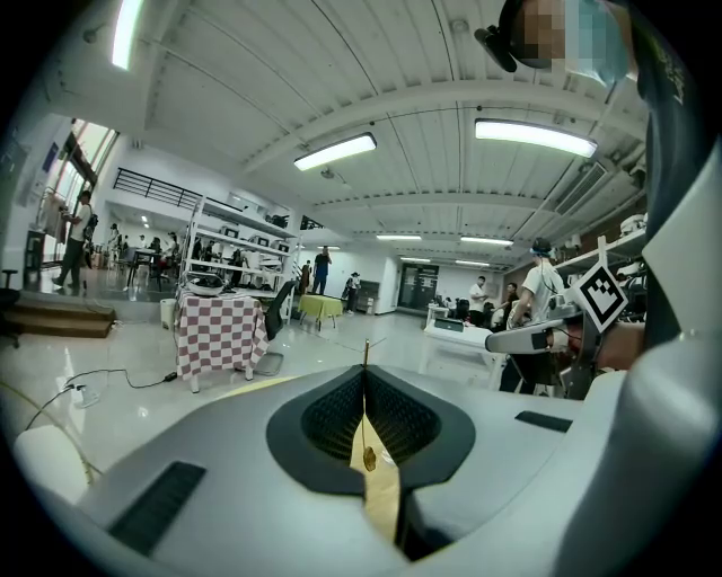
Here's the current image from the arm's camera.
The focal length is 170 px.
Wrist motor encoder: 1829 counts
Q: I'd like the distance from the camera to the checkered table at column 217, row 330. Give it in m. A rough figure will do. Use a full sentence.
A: The checkered table at column 217, row 330 lies at roughly 1.1m from the camera.
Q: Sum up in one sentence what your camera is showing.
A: A wide fisheye view shows a gripper with dark fingers in the foreground and a busy, brightly lit workspace with tables, shelves and people beyond it.
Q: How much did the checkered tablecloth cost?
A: I can't tell what the tablecloth cost from a photo.
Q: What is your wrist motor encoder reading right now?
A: 1829 counts
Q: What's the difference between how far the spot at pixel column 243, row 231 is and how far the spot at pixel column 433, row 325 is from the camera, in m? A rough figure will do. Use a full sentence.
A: The distance from the camera to the spot at pixel column 243, row 231 exceeds that to the spot at pixel column 433, row 325 by 1.6m.
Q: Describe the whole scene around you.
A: I'm in a large, bright indoor workspace with a white ceiling, long ceiling lights and a shiny pale floor. There are cloth-covered tables, white shelving and several people spread around the room. My gripper's dark, textured fingers are in the foreground, with a thin object between them.
